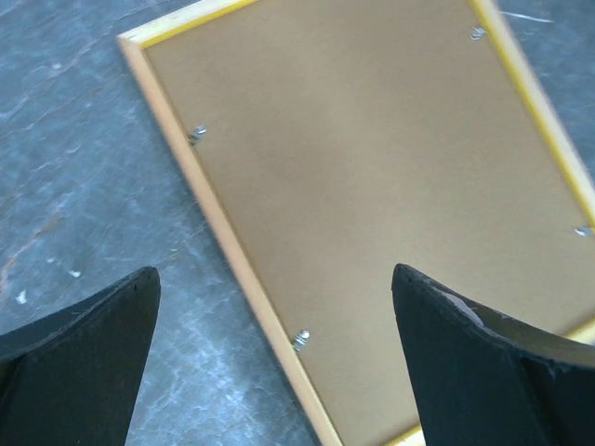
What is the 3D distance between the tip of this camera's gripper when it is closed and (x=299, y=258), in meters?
0.21

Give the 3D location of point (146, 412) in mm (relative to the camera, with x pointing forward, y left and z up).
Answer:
(334, 129, -161)

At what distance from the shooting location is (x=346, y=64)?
37.6 cm

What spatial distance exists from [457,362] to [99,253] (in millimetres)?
321

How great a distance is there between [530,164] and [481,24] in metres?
0.14

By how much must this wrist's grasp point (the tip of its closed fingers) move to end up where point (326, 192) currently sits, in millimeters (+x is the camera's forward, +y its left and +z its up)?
(214, -34, 46)

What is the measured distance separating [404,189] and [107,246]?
0.886 ft

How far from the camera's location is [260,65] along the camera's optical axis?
36.5cm

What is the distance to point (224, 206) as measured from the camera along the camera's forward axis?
34.9cm

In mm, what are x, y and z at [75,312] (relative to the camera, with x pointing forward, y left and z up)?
(96, 55, -22)

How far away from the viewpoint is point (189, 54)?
0.36 metres

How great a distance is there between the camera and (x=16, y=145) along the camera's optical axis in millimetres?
337

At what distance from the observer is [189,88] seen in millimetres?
353

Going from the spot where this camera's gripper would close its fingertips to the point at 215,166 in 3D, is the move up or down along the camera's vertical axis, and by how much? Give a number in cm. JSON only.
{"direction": "up", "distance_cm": 6.8}

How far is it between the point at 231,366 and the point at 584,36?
0.48 meters

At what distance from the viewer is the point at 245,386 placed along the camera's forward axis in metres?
0.35

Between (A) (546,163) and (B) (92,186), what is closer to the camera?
(B) (92,186)

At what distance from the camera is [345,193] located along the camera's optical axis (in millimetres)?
365

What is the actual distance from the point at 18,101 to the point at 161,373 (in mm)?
269

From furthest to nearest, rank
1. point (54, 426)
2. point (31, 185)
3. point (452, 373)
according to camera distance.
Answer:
point (31, 185)
point (452, 373)
point (54, 426)

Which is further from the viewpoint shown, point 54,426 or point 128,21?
point 128,21

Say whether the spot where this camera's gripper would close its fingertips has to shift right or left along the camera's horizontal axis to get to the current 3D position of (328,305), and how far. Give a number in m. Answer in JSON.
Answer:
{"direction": "right", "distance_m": 0.036}

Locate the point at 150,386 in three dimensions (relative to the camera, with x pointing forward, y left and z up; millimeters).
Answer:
(336, 126, -140)

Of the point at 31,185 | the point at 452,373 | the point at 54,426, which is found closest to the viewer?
the point at 54,426

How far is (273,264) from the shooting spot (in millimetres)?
351

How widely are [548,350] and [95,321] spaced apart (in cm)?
9.6
